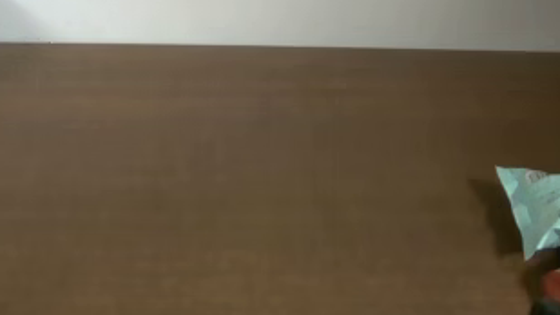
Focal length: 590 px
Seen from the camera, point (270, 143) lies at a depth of 46.7 centimeters.
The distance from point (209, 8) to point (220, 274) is 34.2 centimeters.
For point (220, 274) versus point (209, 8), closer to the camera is point (220, 274).
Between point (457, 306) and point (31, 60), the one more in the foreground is point (457, 306).
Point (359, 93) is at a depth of 55.4 centimeters.
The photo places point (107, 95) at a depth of 51.3 centimeters.
